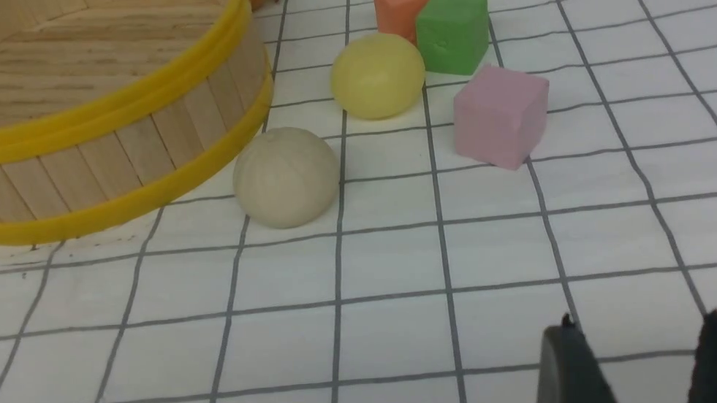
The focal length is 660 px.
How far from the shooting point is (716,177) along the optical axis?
32.4cm

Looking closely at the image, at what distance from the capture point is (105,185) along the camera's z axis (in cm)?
34.6

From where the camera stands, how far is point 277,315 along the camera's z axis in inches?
12.15

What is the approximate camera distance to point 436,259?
31.5cm

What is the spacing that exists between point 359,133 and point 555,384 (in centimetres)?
31.7

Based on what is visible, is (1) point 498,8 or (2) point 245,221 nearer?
(2) point 245,221

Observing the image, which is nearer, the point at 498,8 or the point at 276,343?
the point at 276,343

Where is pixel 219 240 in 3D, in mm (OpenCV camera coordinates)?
(-71, 20, 343)

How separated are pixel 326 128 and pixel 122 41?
16.1 centimetres

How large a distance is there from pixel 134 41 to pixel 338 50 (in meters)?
0.139

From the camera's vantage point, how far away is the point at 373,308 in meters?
0.301

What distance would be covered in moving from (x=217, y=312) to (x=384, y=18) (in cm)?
23.2

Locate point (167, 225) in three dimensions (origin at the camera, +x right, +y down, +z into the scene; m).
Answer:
(-0.105, 0.013, 0.366)

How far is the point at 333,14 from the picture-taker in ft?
1.715

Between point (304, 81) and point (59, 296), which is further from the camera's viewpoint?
point (304, 81)

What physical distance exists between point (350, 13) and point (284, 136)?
216 mm

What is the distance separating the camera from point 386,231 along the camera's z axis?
13.19 inches

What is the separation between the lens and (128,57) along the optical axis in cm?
43.9

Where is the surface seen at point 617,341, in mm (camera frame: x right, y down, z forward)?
(106, 57, 267)

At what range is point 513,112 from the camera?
321 millimetres

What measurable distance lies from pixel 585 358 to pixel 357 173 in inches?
11.09
